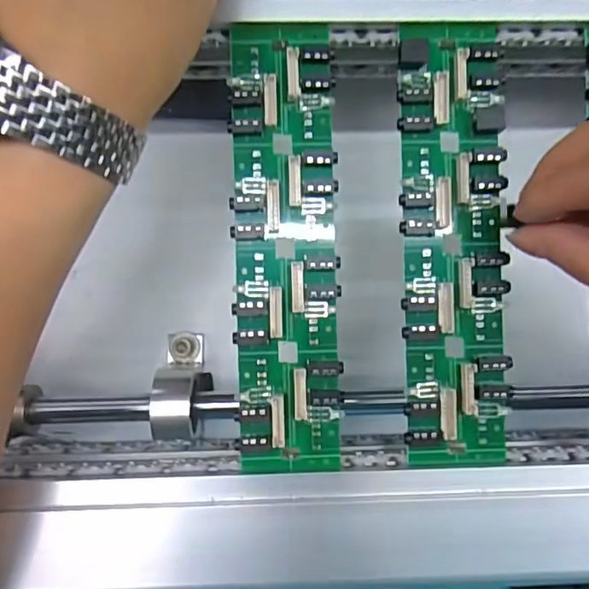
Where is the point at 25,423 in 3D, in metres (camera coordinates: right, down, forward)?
(-0.143, 0.068, 0.281)

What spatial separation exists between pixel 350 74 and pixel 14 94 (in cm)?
16.7

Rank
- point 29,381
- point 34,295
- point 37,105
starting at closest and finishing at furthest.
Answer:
point 37,105, point 34,295, point 29,381

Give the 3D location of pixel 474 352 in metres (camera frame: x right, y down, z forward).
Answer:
(0.076, 0.024, 0.224)

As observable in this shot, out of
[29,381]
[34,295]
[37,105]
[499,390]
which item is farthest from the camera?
[29,381]

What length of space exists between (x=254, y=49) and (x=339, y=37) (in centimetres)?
3.7

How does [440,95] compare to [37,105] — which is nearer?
[37,105]

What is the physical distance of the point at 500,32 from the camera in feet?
0.76

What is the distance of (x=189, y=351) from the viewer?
0.31 m

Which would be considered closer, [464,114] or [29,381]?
[464,114]

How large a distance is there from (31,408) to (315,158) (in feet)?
0.66

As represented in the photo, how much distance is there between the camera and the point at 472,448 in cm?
22.4

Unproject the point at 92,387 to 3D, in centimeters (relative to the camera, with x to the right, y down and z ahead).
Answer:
(-12.0, 5.5, 31.4)

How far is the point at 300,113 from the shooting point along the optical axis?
22.3cm

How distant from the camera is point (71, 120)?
5.96 inches

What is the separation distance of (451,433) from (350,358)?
0.11 m

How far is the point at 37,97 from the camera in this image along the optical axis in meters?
0.15

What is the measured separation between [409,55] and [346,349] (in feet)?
0.55

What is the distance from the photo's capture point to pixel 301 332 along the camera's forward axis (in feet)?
0.73

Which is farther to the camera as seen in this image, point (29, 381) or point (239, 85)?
point (29, 381)

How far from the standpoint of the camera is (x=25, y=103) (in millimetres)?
145

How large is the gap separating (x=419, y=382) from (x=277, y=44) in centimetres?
15.5

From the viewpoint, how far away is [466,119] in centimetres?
22.5
